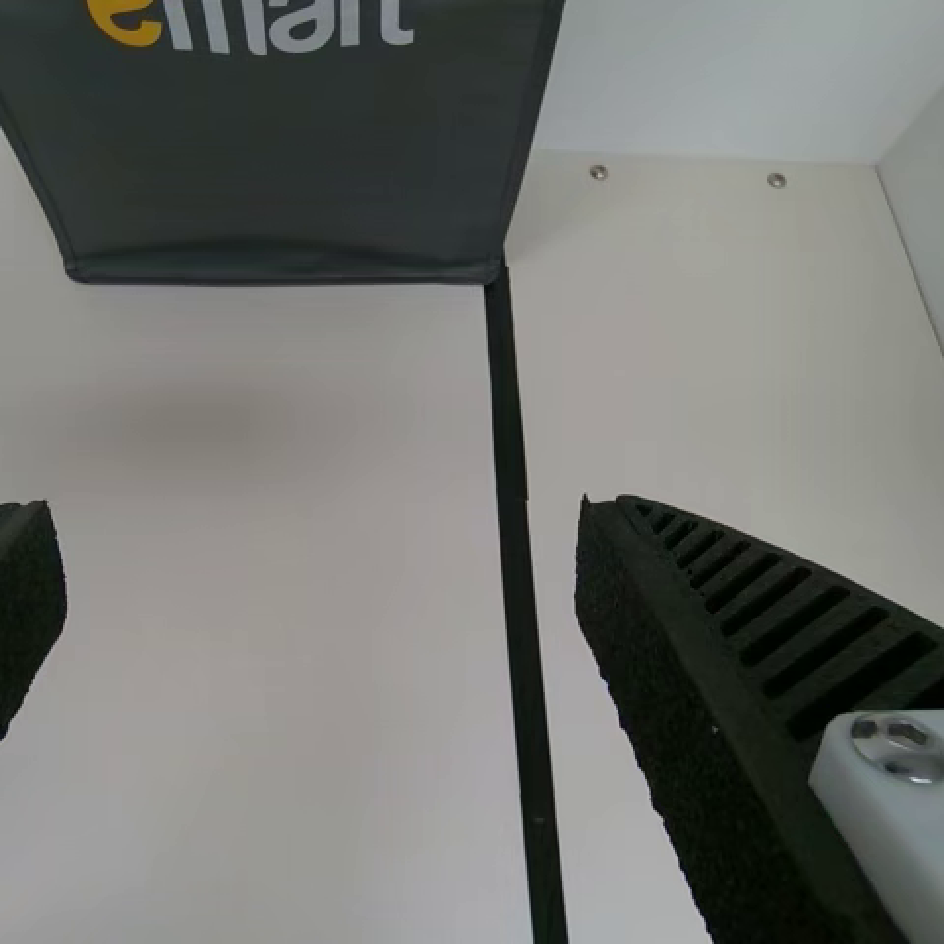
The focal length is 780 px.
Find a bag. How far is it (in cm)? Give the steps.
Position in the image: (205, 142)
Endpoints: (10, 141), (530, 141)
Apparent size = 530 - 10 = 520 px
Physical size ≈ 28.9 cm
Distance = focal length * physical size / apparent size = 780 * 28.9 / 520 = 43.4 cm
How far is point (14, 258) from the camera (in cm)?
53.3
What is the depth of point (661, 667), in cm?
8.5
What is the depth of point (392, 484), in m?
0.471
